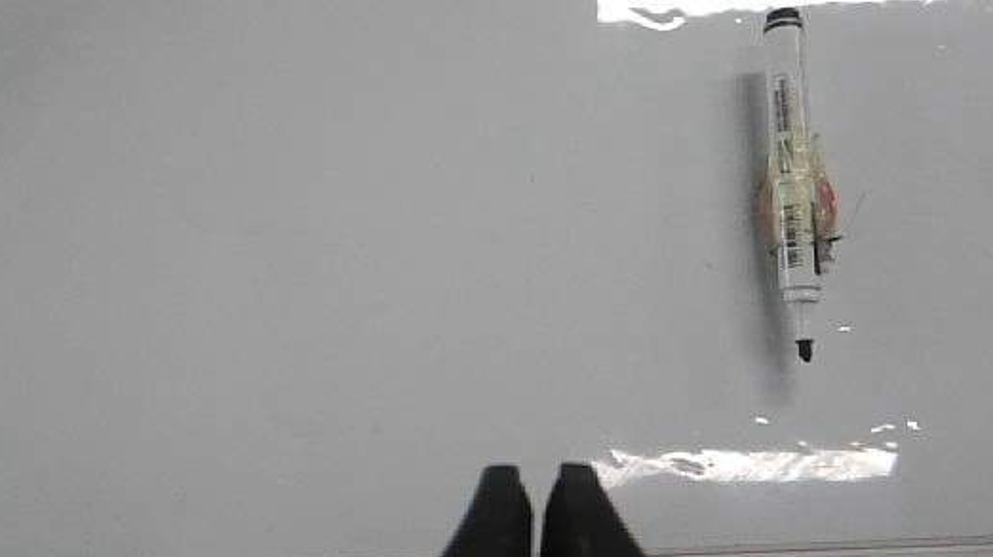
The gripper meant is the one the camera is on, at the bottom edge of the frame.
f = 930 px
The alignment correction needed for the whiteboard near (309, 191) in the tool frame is 3.4 inches left and 1.2 inches down.
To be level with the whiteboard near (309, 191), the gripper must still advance 10.2 inches.
